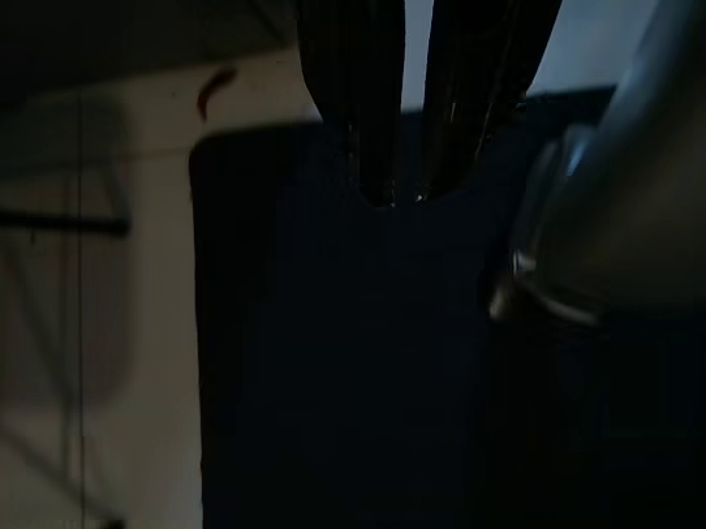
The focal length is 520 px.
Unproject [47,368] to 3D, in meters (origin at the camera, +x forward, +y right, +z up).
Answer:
(0.795, -0.469, -0.159)

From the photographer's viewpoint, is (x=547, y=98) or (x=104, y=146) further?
(x=104, y=146)

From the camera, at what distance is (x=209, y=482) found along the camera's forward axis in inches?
26.93

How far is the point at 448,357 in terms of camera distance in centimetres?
61.9

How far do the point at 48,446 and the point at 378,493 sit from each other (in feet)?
1.680

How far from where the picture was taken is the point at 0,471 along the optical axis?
791mm

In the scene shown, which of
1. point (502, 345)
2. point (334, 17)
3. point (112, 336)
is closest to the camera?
point (334, 17)

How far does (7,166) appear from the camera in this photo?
0.854 metres

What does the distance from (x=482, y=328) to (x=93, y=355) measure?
1.883 feet

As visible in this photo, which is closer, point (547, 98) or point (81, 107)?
point (547, 98)

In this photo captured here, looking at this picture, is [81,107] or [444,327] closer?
[444,327]

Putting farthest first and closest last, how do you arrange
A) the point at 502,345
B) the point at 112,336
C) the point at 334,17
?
1. the point at 112,336
2. the point at 502,345
3. the point at 334,17

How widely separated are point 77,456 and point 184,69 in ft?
1.991

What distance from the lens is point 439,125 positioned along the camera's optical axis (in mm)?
80

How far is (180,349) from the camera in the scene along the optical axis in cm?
74.4

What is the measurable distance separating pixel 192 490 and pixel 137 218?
40.7cm

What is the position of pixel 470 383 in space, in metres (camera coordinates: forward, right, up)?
(0.609, 0.139, -0.141)

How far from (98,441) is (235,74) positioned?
581mm

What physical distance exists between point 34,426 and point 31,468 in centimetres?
6.1

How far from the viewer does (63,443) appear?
0.773m

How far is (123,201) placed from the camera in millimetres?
807

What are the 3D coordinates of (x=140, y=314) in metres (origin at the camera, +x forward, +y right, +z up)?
(0.771, -0.317, -0.075)

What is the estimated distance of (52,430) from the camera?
0.780 m
